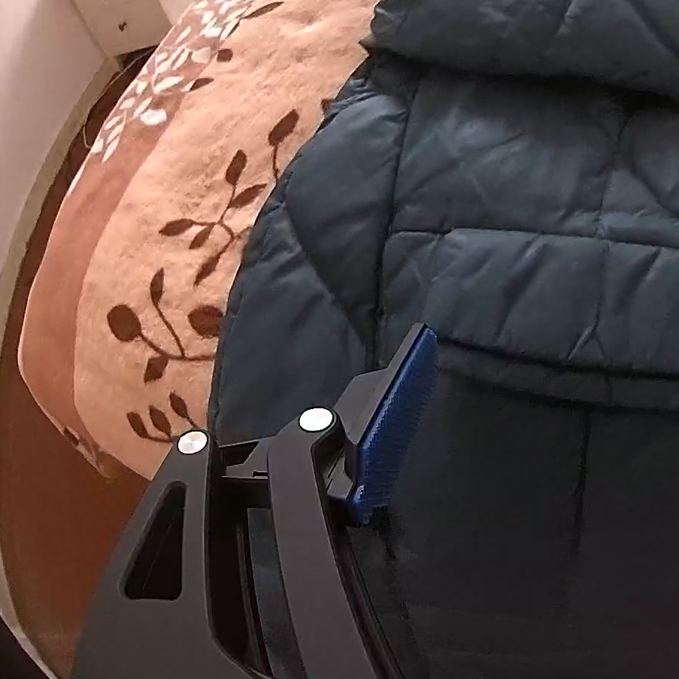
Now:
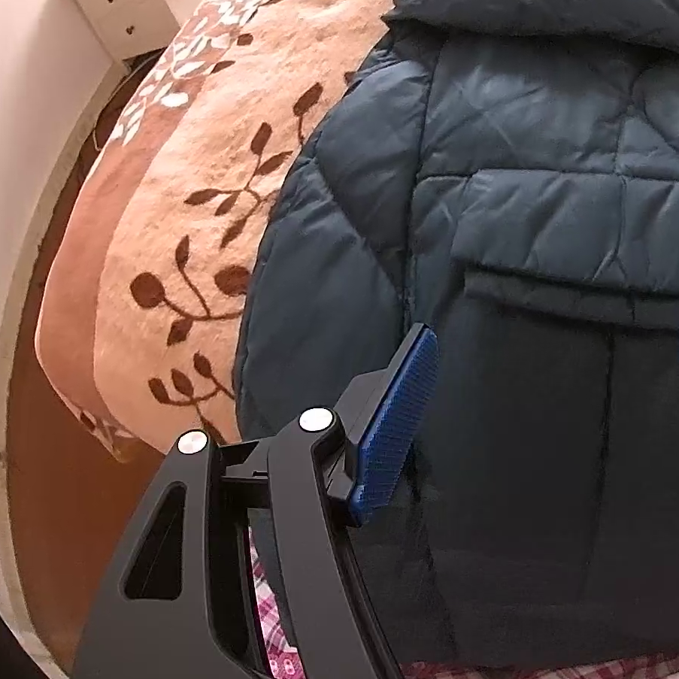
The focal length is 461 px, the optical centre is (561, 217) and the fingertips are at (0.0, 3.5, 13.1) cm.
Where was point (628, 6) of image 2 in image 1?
[616, 44]
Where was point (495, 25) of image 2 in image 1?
[470, 63]
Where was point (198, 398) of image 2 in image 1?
[176, 435]
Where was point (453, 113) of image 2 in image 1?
[428, 160]
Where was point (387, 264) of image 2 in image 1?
[358, 322]
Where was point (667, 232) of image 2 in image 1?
[650, 305]
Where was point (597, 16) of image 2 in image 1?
[580, 55]
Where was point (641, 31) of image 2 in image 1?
[629, 74]
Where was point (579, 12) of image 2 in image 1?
[561, 50]
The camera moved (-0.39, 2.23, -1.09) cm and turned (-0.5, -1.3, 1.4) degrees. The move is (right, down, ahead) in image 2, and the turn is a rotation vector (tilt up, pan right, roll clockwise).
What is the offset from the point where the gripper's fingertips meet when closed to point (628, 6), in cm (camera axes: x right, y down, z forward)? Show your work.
Match in image 1: (616, 44)
Lens distortion: too large to triangulate
Estimated depth ≈ 21.8 cm
Right of the camera ≈ 3.5 cm
Down from the camera ≈ -10.9 cm
Offset = (right, down, depth) - fingertips = (3.5, -10.9, 21.8) - (0.0, 3.5, 13.1) = (3.5, -14.4, 8.7) cm
Between the fingers? no
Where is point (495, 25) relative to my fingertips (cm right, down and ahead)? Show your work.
Match in image 1: (470, 63)
Lens distortion: too large to triangulate
Estimated depth ≈ 22.2 cm
Right of the camera ≈ -3.4 cm
Down from the camera ≈ -9.9 cm
Offset = (right, down, depth) - fingertips = (-3.4, -9.9, 22.2) - (0.0, 3.5, 13.1) = (-3.4, -13.4, 9.1) cm
Between the fingers? no
